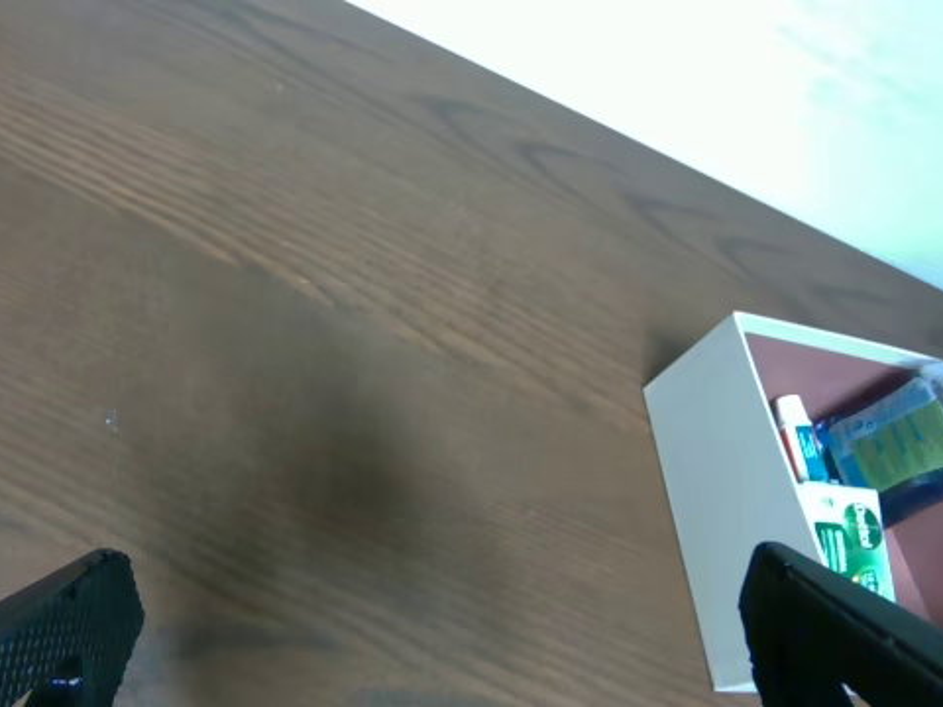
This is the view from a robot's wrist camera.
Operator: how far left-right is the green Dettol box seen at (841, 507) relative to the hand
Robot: My estimate is 249 millimetres right.
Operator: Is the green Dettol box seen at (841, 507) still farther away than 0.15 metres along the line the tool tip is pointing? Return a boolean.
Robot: True
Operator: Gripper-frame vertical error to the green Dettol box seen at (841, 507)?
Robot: It's 177 millimetres down.
